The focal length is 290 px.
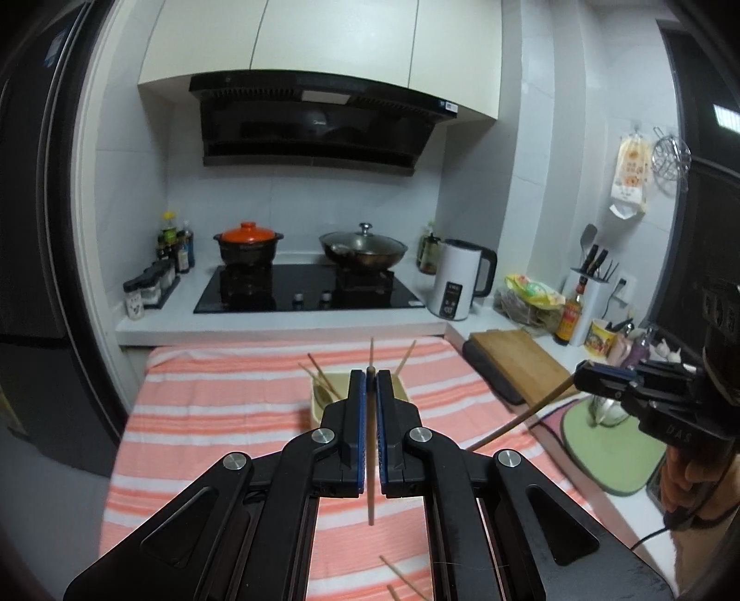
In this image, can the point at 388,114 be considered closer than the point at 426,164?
Yes

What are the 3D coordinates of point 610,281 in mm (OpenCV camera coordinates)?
(874, -86, 748)

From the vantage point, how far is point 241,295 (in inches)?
34.31

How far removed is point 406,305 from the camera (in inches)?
37.97

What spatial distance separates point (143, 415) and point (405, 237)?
128.0 centimetres

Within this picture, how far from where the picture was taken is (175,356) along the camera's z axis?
609mm

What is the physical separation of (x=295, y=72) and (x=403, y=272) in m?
0.934

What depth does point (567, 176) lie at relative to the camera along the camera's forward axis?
773 millimetres

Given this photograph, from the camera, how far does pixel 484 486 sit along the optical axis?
0.209ft

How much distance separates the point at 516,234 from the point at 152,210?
1.386 metres

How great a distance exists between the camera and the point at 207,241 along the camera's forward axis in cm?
109.8

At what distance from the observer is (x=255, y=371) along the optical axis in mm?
643

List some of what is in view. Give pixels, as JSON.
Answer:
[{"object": "single wooden chopstick", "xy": [370, 472]}]

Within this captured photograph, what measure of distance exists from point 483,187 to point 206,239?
118.0 centimetres

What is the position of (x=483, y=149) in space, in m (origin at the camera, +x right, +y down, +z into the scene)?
(0.467, -0.629, 0.954)

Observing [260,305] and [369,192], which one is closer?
[260,305]

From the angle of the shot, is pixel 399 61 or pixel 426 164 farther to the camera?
pixel 426 164

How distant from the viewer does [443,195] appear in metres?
1.264
